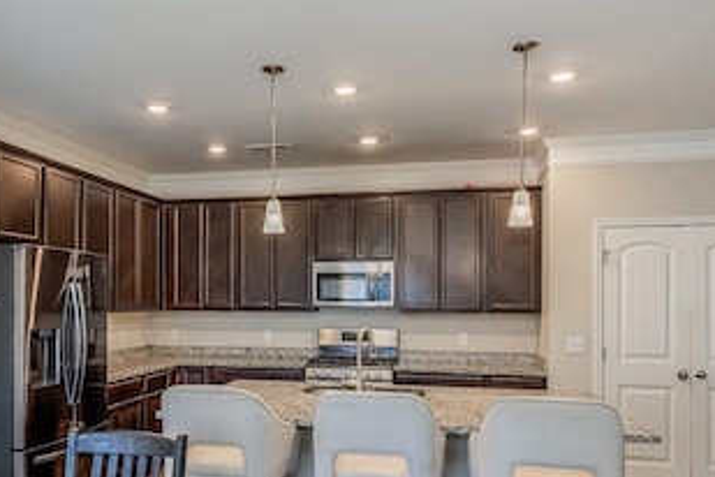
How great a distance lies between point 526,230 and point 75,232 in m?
3.35

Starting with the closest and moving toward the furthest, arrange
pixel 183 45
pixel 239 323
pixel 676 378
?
pixel 183 45 < pixel 676 378 < pixel 239 323

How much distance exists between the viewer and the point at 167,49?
2905mm

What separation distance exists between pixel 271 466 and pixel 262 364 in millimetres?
2701

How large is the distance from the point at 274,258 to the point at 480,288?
66.7 inches

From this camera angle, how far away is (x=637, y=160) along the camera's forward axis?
4.79 metres

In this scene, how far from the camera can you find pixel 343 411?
2471 mm

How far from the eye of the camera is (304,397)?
10.5ft

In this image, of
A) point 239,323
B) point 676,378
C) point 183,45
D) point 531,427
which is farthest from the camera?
point 239,323

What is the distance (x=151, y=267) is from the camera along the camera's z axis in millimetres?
5208

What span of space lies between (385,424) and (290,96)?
6.52 feet

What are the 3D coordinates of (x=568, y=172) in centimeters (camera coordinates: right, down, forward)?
(148, -44, 484)

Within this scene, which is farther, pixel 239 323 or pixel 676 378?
pixel 239 323

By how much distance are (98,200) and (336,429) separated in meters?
2.86

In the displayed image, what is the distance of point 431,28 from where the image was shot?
2.83 m

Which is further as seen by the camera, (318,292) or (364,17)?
(318,292)

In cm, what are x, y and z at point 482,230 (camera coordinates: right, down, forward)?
(94, -3, 512)

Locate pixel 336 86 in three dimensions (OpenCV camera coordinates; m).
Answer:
(-0.14, -0.79, 3.49)

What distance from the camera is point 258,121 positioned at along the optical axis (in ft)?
13.4

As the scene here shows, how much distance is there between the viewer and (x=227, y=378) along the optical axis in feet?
16.8

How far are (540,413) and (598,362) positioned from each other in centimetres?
252

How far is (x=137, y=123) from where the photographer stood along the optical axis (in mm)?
4029

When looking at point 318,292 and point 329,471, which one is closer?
point 329,471
